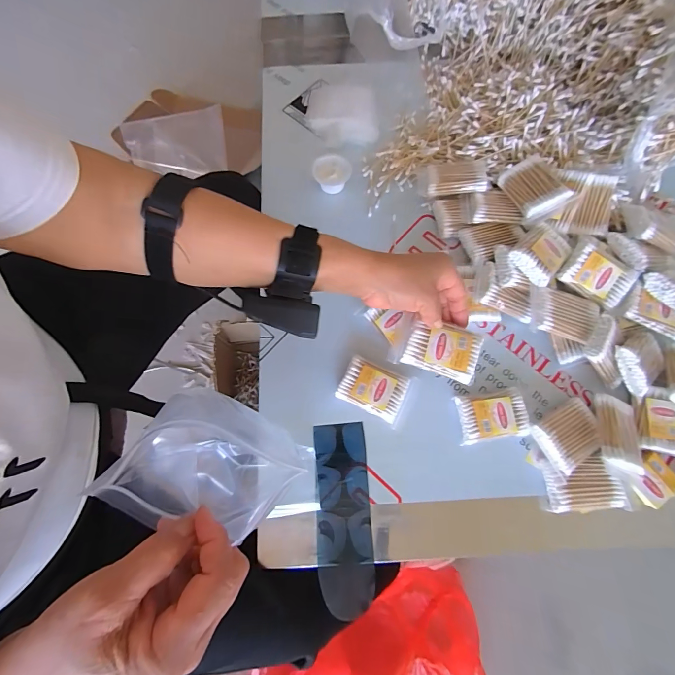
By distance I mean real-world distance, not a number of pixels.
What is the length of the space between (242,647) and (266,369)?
0.282 metres

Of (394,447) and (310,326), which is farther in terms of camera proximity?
(394,447)

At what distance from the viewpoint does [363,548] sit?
1.242 feet

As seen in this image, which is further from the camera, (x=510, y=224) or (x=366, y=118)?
(x=366, y=118)

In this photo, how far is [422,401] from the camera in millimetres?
424

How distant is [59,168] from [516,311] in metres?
0.447

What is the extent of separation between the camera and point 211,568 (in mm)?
191

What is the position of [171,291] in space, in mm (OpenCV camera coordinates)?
(-232, -64, 489)

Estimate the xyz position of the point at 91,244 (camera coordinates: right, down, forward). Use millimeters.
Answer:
(-177, -67, 252)

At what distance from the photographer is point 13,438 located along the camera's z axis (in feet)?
0.620

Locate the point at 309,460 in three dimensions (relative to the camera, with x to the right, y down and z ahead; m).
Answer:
(-0.032, 0.138, 0.394)

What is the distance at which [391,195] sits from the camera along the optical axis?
1.646 feet

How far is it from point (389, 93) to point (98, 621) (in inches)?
26.67

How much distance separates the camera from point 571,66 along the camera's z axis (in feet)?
1.681

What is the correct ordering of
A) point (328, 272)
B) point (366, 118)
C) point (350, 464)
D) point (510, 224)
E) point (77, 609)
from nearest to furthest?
1. point (77, 609)
2. point (328, 272)
3. point (350, 464)
4. point (510, 224)
5. point (366, 118)

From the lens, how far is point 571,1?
0.486 m

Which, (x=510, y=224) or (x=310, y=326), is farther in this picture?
(x=510, y=224)

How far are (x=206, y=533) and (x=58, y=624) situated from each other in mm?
74

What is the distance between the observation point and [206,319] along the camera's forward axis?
3.030 ft

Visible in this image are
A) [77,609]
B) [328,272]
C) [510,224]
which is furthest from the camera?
[510,224]

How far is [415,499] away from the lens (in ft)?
1.293

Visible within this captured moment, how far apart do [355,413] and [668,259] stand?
0.437m

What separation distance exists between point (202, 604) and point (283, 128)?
59.8 cm
